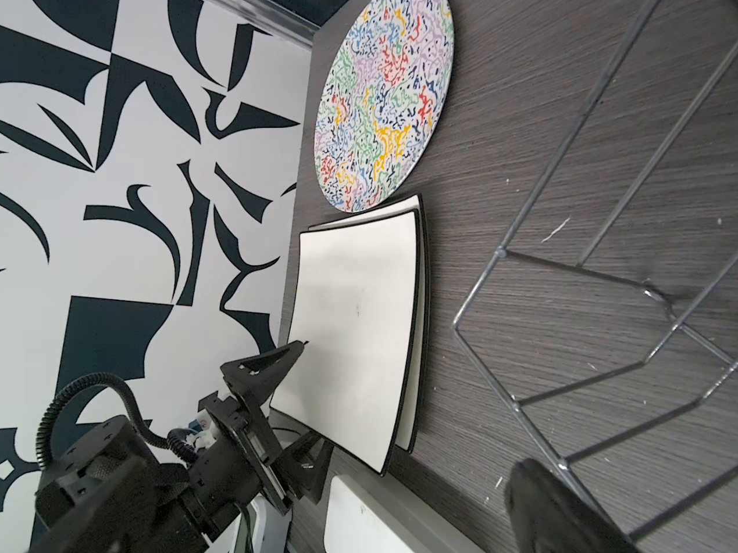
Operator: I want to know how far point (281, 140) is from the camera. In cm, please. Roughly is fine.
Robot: Approximately 68 cm.
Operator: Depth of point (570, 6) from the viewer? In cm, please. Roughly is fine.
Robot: 29 cm from the camera.
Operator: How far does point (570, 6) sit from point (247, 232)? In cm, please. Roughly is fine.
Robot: Approximately 52 cm.
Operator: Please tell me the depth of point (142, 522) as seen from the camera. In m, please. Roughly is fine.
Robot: Close to 0.08 m.
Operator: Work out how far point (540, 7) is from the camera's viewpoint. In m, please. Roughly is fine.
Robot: About 0.31 m.
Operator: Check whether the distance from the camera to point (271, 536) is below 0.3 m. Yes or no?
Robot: no
